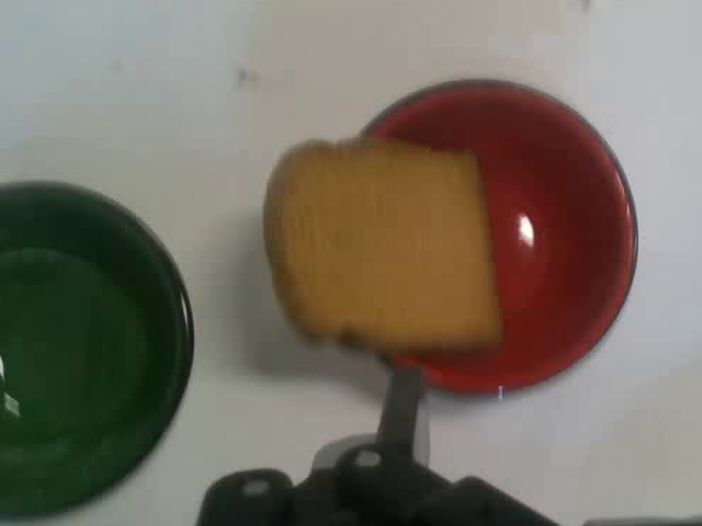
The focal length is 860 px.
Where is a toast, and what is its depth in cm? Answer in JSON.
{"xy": [385, 261], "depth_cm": 40.2}
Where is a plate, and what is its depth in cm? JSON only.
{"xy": [567, 226], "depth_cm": 47.2}
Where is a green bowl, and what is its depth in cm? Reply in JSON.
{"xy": [71, 346], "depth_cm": 44.8}
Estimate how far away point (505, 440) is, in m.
0.46
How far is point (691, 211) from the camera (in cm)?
48.4
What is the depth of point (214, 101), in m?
0.47
